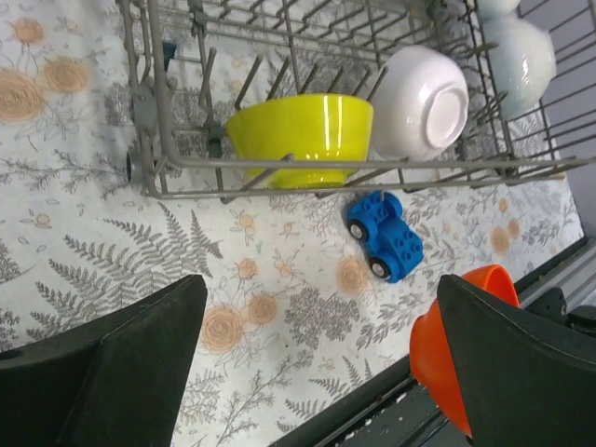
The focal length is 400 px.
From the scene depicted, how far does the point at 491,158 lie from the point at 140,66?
46.2 cm

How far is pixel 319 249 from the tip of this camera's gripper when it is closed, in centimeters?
26.1

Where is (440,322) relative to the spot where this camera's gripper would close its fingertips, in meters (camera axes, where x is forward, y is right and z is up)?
(0.076, 0.073, -0.037)

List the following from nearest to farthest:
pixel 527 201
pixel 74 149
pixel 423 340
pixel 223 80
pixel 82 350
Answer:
pixel 82 350
pixel 423 340
pixel 74 149
pixel 223 80
pixel 527 201

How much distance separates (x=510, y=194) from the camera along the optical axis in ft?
1.881

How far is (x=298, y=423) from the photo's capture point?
370 mm

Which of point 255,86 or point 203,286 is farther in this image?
point 255,86

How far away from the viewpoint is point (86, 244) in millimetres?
316

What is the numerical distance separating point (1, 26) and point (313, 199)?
28.3 centimetres

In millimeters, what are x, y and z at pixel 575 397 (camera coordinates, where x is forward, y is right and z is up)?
(64, 48, -30)

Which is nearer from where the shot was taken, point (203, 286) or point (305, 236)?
point (203, 286)

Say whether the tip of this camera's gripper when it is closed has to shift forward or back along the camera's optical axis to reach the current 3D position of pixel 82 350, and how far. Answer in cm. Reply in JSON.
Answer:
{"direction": "back", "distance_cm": 6.9}

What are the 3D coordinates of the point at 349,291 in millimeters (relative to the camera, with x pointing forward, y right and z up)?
(417, 55, -71)

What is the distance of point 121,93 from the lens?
0.346 meters

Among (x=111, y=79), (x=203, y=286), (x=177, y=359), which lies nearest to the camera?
(x=177, y=359)

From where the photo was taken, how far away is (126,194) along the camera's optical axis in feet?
1.095

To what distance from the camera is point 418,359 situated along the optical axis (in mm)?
234

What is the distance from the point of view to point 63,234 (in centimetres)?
31.0

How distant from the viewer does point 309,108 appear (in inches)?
10.17

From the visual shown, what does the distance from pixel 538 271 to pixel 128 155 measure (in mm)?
579

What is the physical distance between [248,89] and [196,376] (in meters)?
0.268

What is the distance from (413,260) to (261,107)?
9.48 inches

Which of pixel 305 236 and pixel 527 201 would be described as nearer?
pixel 305 236

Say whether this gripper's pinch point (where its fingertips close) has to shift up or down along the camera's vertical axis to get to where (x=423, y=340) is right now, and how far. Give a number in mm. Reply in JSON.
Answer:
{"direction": "down", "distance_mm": 49}

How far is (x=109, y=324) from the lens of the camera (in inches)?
3.81

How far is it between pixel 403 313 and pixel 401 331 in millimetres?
20

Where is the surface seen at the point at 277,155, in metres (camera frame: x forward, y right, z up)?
(0.269, -0.013, 0.045)
